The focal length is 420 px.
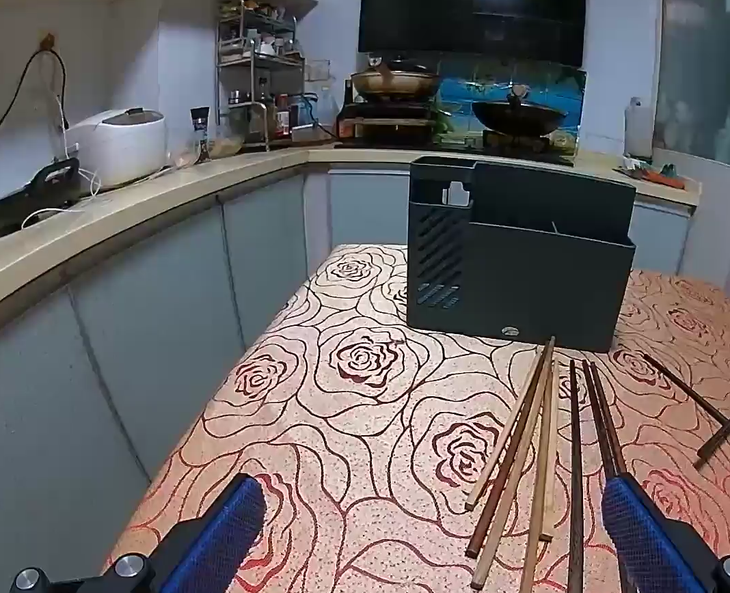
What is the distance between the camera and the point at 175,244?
2.480 feet

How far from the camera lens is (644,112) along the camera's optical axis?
4.156 feet

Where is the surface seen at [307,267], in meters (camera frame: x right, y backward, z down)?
(-0.194, -1.404, -0.099)

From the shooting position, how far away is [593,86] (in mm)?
1364

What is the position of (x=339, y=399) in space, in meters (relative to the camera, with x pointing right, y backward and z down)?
(-0.021, -0.321, 0.079)

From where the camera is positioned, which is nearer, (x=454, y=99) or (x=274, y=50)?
(x=274, y=50)

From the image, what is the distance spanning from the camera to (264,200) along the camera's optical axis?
1071mm

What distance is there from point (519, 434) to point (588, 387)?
9.8cm

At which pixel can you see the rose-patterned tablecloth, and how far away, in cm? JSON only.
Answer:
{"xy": [322, 429], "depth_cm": 28.8}

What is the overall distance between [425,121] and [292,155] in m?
0.425

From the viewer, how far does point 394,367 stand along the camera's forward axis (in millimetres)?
355

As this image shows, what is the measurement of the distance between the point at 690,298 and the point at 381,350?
484 mm

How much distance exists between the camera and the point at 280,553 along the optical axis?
194 mm

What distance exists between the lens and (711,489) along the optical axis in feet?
0.635

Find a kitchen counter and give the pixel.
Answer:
(89, 217)

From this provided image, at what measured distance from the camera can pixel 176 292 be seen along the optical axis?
0.774 metres

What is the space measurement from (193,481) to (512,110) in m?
1.282

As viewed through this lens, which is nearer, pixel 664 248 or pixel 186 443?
pixel 186 443

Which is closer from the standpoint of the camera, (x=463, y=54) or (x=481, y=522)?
(x=481, y=522)

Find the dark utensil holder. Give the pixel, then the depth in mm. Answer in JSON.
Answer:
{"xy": [520, 261], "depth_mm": 358}

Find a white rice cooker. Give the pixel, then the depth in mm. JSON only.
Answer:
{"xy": [120, 145], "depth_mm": 888}
